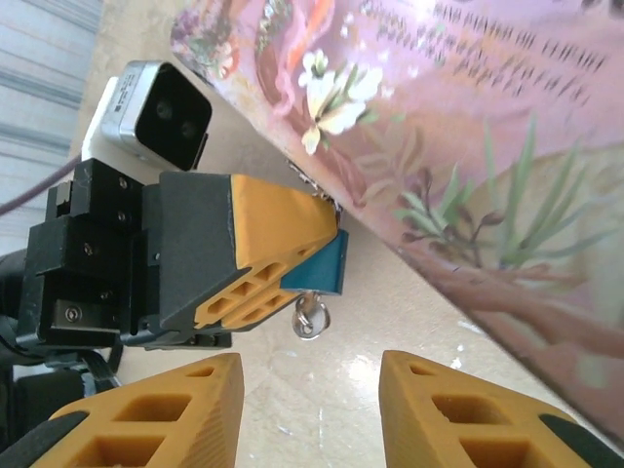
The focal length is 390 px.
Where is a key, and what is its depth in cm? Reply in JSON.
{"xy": [312, 318], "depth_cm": 14.5}
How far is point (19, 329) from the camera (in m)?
0.124
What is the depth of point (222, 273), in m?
0.124
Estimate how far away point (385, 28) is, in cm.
11.4
